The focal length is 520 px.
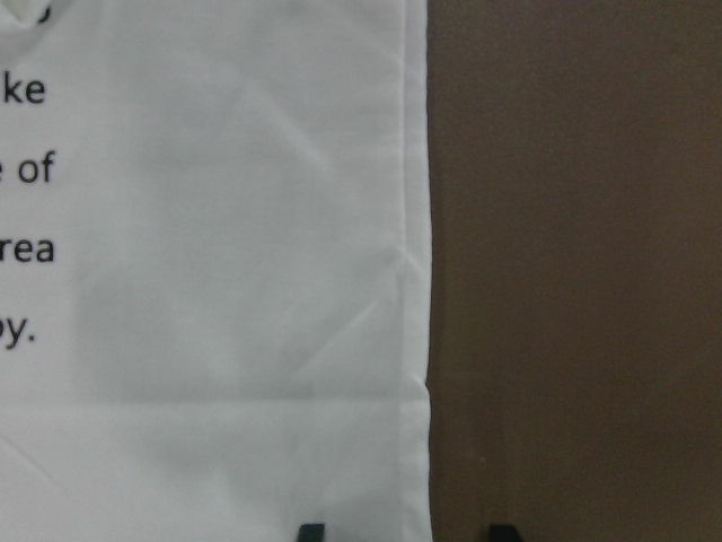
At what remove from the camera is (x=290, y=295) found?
0.147 m

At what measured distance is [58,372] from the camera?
14.8cm

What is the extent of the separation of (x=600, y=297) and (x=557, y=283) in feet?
0.042

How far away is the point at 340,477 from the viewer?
0.149 metres

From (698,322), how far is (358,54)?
0.123 meters

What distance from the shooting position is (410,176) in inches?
5.76

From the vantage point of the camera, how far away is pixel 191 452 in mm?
149

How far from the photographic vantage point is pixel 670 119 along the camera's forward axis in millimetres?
147

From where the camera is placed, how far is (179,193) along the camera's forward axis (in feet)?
0.481

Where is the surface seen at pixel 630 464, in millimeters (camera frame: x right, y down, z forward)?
(77, 56, 150)

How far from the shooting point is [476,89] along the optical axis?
147mm

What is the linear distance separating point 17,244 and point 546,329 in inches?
5.99

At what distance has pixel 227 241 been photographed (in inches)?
5.78

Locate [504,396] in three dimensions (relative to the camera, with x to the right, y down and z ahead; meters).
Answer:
(0.041, 0.036, 0.149)

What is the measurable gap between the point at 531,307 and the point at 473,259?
0.85 inches

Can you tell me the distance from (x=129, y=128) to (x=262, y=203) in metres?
0.043

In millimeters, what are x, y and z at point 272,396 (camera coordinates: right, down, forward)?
(-26, 36, 148)

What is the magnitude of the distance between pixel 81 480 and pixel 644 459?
0.162 metres
